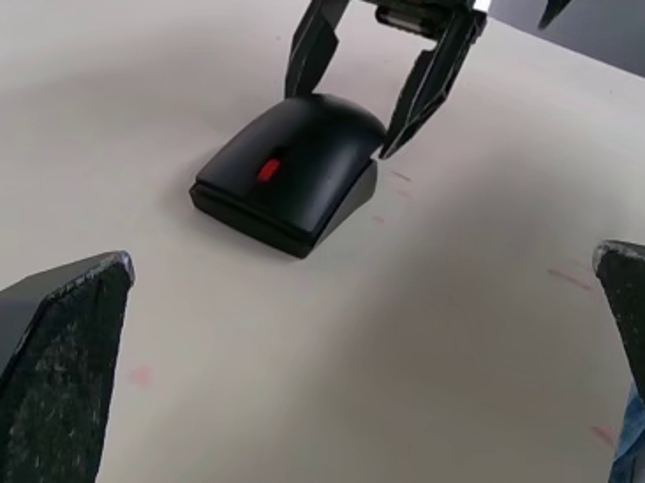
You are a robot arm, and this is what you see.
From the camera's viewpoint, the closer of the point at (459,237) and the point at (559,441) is the point at (559,441).
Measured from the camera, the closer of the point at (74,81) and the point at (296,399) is the point at (296,399).
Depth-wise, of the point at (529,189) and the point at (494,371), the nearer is the point at (494,371).
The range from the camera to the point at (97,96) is 337 mm.
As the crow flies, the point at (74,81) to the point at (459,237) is 203 mm.
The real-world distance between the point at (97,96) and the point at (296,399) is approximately 204 mm.
